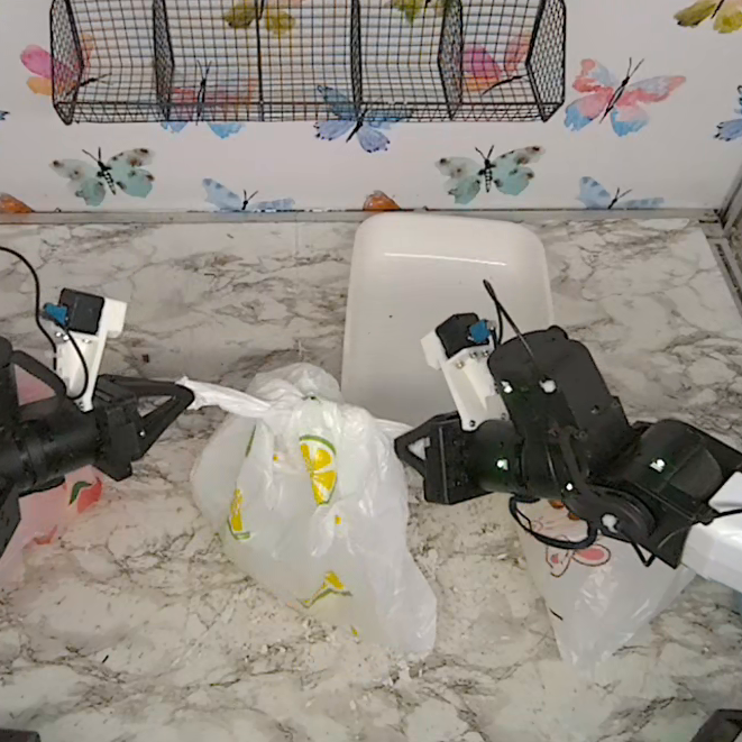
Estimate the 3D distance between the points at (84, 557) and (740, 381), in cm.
81.7
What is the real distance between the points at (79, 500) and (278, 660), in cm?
26.6
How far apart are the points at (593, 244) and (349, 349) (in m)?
0.441
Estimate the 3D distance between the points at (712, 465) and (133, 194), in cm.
90.8
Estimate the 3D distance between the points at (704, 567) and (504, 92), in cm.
74.5
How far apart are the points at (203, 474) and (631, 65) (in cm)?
74.9
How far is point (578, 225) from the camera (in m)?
1.229
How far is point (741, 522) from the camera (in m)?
0.501
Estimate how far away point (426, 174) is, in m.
1.224
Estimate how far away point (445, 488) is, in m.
0.658
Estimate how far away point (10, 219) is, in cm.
126.8
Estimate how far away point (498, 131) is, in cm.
116.5
